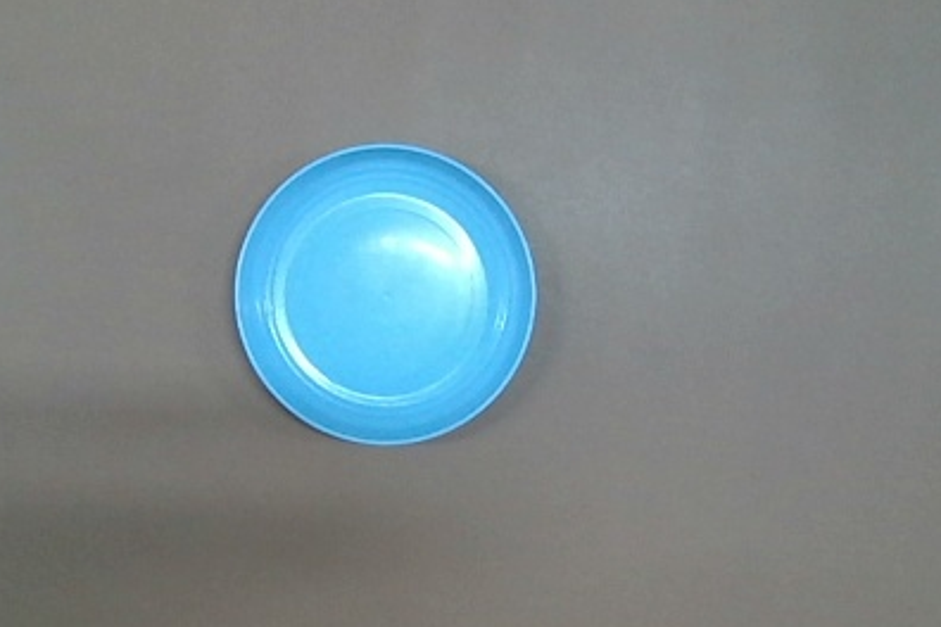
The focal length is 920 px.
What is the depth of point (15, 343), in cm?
63.0
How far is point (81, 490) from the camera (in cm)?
64.0
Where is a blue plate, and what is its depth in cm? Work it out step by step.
Pixel: (383, 288)
Opposite edges: (236, 294), (535, 294)
Apparent size = 535 − 236 = 299 px
True size ≈ 19.7 cm
Depth = focal length × true size / apparent size = 920 × 19.7 / 299 = 60.6 cm
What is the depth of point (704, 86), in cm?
61.4
